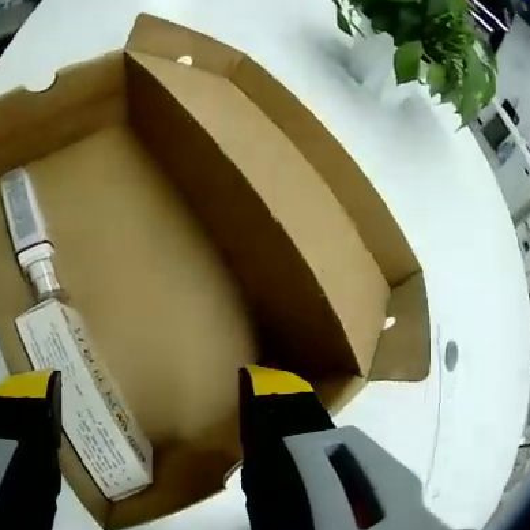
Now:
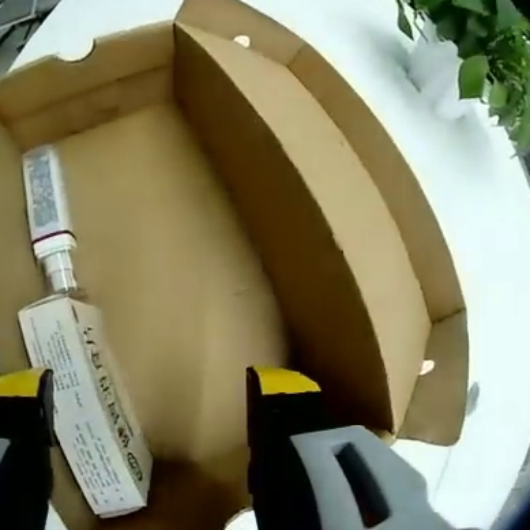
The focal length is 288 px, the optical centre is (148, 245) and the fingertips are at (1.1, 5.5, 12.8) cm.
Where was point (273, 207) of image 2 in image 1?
[225, 206]
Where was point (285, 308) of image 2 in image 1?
[249, 292]
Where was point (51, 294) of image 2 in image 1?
[41, 300]
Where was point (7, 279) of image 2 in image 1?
[0, 286]
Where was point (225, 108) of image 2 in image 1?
[173, 124]
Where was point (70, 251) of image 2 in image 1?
[50, 257]
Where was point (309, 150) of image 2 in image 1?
[249, 152]
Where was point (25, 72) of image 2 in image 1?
out of view
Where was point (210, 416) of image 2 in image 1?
[193, 397]
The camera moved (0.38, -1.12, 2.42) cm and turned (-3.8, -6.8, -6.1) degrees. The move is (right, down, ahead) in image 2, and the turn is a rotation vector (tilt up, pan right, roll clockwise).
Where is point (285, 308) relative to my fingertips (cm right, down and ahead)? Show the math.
Match in image 1: (249, 292)
Lens distortion: too large to triangulate
Depth by eye ≈ 17.1 cm
Right of the camera ≈ 9.0 cm
Down from the camera ≈ 4.1 cm
Offset = (right, down, depth) - fingertips = (9.0, 4.1, 17.1) - (1.1, 5.5, 12.8) = (7.9, -1.4, 4.3) cm
Would the fingertips close on that exact spot? no
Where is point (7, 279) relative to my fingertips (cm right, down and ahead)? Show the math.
Match in image 1: (0, 286)
Lens distortion: too large to triangulate
Depth by eye ≈ 13.6 cm
Right of the camera ≈ -7.3 cm
Down from the camera ≈ 1.8 cm
Offset = (right, down, depth) - fingertips = (-7.3, 1.8, 13.6) - (1.1, 5.5, 12.8) = (-8.4, -3.7, 0.8) cm
Would the fingertips close on that exact spot? no
